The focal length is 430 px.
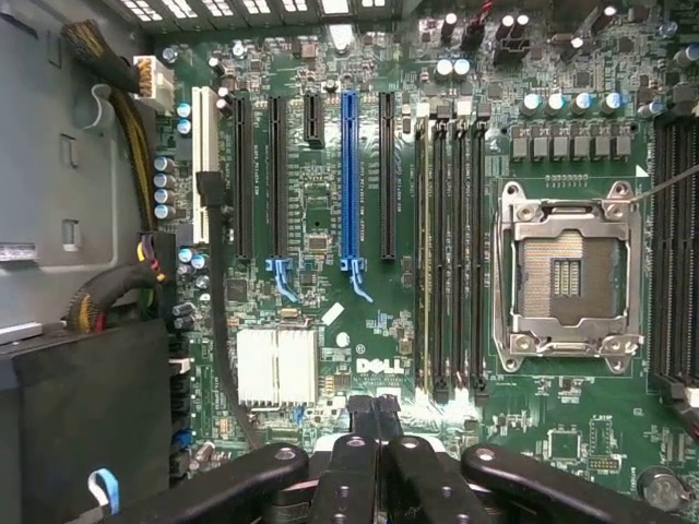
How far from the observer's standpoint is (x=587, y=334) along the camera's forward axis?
8.88 inches

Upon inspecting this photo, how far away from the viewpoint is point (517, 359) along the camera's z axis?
233mm

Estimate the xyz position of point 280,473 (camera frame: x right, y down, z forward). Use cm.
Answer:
(-1.5, 4.5, 9.3)

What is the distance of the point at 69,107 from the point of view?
0.194m

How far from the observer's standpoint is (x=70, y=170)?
0.196 m

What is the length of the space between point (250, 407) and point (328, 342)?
0.059m

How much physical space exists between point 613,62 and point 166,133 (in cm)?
24.9

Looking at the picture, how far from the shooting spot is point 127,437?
19.2 centimetres

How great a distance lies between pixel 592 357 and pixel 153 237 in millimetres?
242

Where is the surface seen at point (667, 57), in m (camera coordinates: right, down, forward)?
(0.167, -0.110, 0.222)

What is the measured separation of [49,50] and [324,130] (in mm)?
130

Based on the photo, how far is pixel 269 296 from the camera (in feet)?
0.811

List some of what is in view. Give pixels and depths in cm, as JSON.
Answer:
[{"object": "bare processor socket", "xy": [565, 273], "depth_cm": 22.8}]

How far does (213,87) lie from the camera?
0.806ft

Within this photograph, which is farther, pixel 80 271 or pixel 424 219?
pixel 424 219

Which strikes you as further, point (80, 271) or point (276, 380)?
point (276, 380)

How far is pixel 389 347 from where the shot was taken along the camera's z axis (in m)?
0.241
